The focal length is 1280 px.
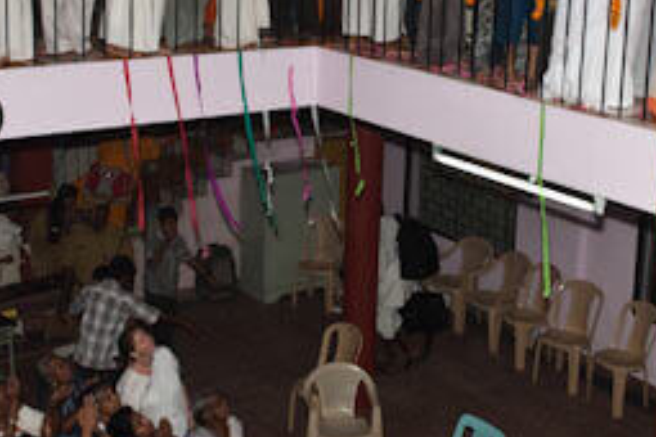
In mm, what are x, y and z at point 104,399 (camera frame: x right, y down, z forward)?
(-1265, 1022, 7251)

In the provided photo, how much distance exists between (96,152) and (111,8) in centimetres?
513

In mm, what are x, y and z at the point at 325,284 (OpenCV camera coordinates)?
(-28, 653, 12863)

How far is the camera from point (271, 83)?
8833 mm

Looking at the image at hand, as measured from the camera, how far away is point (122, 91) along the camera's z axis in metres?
8.12

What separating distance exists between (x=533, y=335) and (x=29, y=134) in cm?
535

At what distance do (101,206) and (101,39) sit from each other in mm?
3850

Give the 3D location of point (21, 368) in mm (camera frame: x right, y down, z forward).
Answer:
(-2588, 1270, 10817)

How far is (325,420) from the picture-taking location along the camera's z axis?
9.34 meters

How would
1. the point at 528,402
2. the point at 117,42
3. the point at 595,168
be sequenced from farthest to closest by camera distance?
1. the point at 528,402
2. the point at 117,42
3. the point at 595,168

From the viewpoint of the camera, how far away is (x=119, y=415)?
7.10m

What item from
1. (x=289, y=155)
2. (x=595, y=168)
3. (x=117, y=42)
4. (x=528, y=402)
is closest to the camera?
(x=595, y=168)

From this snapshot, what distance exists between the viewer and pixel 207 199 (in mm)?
13425

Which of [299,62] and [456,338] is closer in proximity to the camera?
[299,62]

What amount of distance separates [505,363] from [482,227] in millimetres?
1586

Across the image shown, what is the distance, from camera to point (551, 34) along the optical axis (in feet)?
24.0

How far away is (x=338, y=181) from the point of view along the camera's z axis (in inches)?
537

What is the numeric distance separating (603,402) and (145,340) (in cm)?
480

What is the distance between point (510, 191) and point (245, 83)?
13.4 ft

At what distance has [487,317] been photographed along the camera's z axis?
12.4 meters

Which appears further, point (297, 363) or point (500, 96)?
point (297, 363)

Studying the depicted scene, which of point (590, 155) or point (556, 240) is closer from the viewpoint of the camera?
point (590, 155)

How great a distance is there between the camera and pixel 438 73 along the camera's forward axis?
796 cm
